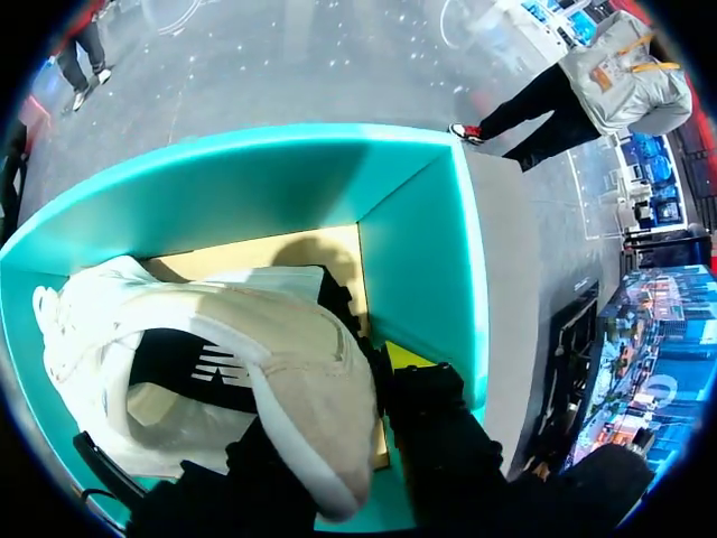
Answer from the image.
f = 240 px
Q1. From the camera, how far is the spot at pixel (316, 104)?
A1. Approximately 40.0 inches

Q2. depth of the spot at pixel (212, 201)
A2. Approximately 3.4 inches

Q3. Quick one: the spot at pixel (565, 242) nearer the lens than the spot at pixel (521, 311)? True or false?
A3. False

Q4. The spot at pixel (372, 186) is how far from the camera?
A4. Approximately 4.5 inches

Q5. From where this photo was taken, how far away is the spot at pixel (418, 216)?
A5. Approximately 4.3 inches

